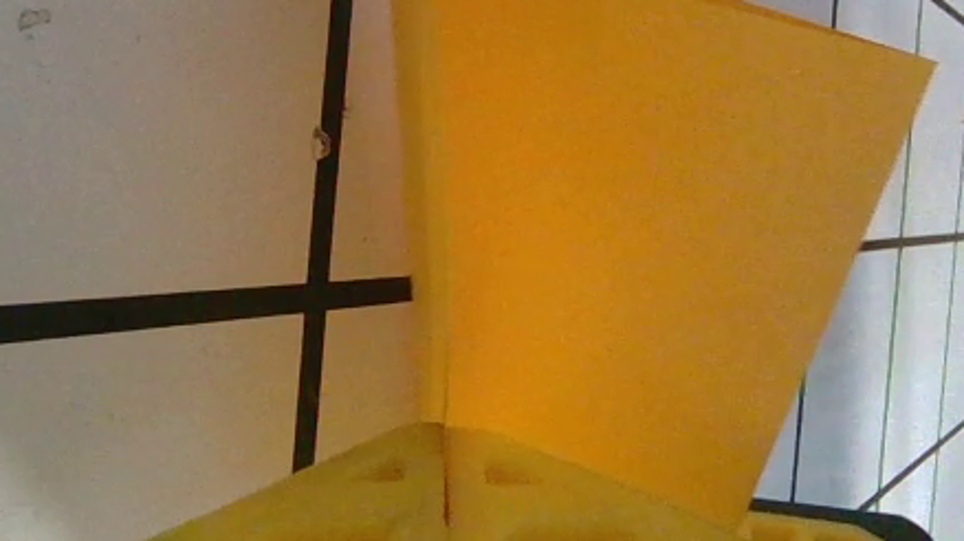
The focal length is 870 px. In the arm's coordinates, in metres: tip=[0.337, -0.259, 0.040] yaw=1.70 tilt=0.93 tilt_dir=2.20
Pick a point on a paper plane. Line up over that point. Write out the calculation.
Paper plane: at (637, 218)
Going straight down, the gripper lands at: (260, 407)
Offset right in the image ≈ 0.044 m
Offset up in the image ≈ 0.022 m
Image right, in the arm's axes = (cos(yaw), sin(yaw)) = (cos(1.70), sin(1.70)) = (-0.129, 0.992)
Image up, in the arm's axes = (-sin(yaw), cos(yaw)) = (-0.992, -0.129)
Move = offset right × image right + offset up × image up = 0.044 × (-0.129, 0.992) + 0.022 × (-0.992, -0.129) = (-0.028, 0.041) m
Goal = tip + move = (0.337, -0.259) + (-0.028, 0.041) = (0.309, -0.218) m
Length of the move = √((-0.028)² + 0.041²) = 0.050 m
Lined up before the move (within 0.02 m)? 0.050 ≥ 0.02, so no
